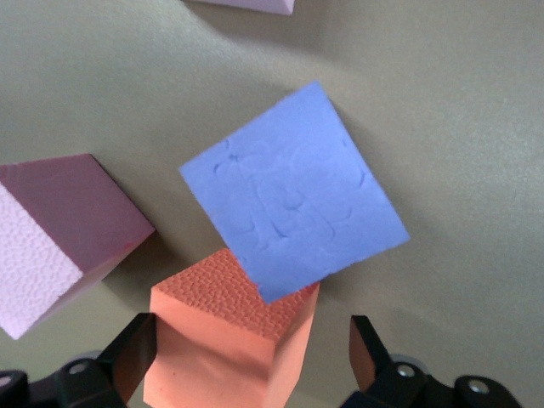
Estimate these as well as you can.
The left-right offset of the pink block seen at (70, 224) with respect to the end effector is 8.2 centimetres to the left.
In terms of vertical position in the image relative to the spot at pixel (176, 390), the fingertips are further up.
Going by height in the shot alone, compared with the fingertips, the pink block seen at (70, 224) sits higher.
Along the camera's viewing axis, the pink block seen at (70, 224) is 14.9 centimetres out.
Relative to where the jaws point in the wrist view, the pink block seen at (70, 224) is 5.6 centimetres up.
